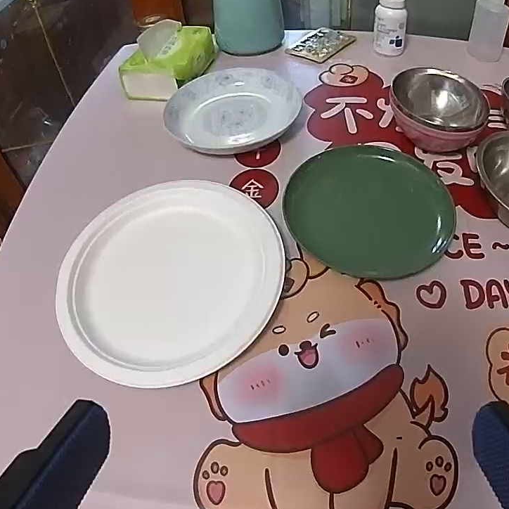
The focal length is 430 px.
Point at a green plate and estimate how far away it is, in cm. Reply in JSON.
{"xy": [365, 209], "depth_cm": 43.9}
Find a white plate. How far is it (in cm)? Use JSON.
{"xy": [170, 282], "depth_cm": 41.1}
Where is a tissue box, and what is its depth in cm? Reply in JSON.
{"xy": [170, 54], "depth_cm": 54.7}
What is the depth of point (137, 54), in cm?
55.1
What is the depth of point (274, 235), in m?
0.411
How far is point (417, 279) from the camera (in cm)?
40.1
